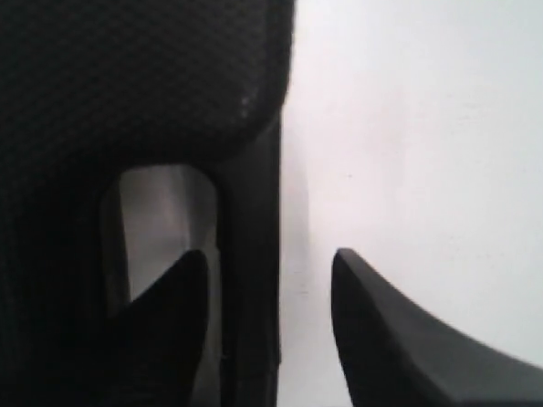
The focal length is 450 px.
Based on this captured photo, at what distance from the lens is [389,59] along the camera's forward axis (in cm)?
13.4

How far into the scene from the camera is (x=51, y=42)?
6.3cm

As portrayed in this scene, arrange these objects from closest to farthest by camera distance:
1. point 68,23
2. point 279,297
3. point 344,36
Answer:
point 68,23
point 344,36
point 279,297

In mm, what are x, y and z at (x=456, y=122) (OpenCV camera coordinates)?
(60, -26, 146)

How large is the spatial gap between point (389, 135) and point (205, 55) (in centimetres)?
8.9

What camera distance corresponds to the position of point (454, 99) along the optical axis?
143 mm

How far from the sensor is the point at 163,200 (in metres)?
0.134

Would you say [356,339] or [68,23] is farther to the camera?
[356,339]

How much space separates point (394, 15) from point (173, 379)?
0.365ft

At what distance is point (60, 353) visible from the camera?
0.070 meters

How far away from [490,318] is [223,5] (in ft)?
0.533

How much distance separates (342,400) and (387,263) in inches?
2.28

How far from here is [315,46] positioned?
12.8cm

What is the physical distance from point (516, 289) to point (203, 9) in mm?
163

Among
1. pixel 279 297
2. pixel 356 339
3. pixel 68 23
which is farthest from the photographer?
pixel 279 297

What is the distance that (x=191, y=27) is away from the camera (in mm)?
66

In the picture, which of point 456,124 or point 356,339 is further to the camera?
point 456,124

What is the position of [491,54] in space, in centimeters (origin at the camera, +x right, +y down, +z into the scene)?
(6.8, -4.6, 14.0)

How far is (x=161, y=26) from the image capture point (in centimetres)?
6.5

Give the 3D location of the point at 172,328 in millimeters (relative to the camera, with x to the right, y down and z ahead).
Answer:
(-18, 23, 83)

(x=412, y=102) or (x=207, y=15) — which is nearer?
(x=207, y=15)

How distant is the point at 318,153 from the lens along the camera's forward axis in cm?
14.0

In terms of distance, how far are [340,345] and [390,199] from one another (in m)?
0.057
